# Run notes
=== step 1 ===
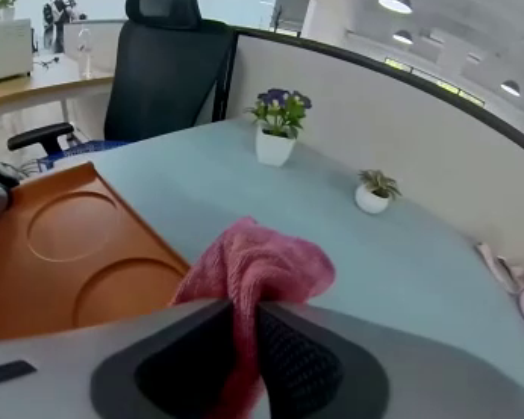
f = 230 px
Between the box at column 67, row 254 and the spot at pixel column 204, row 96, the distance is 20.3 in.
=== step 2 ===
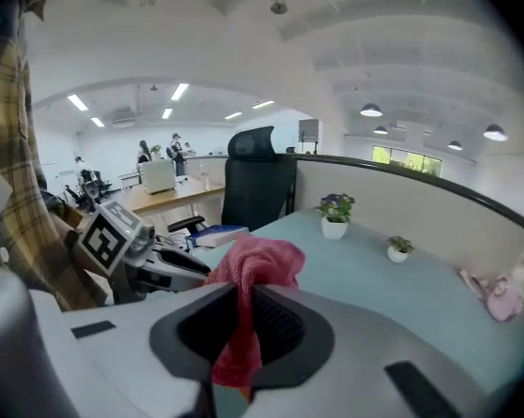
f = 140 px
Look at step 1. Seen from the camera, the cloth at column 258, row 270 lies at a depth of 4.3 in.
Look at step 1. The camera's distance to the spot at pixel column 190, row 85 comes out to 21.4 in.
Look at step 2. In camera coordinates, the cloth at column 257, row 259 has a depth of 4.2 in.
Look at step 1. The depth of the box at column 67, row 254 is 5.5 in.
